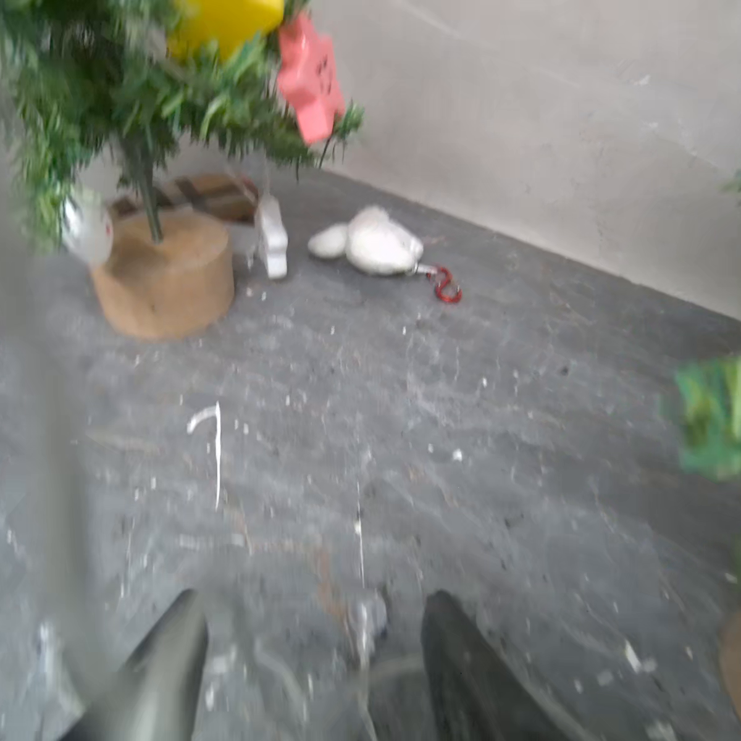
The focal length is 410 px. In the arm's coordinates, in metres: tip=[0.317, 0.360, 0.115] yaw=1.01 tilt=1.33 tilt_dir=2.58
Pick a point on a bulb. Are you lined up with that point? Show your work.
Bulb: at (368, 619)
Where the gripper would land if lowered straight down: (314, 724)
Offset right in the picture ≈ 0.023 m
Offset up in the picture ≈ 0.036 m
Picture right, in the arm's axes = (cos(yaw), sin(yaw)) = (cos(1.01), sin(1.01)) = (0.532, 0.847)
Picture up, in the arm's axes = (-sin(yaw), cos(yaw)) = (-0.847, 0.532)
Move = offset right × picture right + offset up × picture up = 0.023 × (0.532, 0.847) + 0.036 × (-0.847, 0.532) = (-0.018, 0.039) m
Goal = tip + move = (0.317, 0.360) + (-0.018, 0.039) = (0.299, 0.399) m
Distance to move = √((-0.018)² + 0.039²) = 0.043 m
Lined up (within 0.02 m)? 0.043 ≥ 0.02, so no
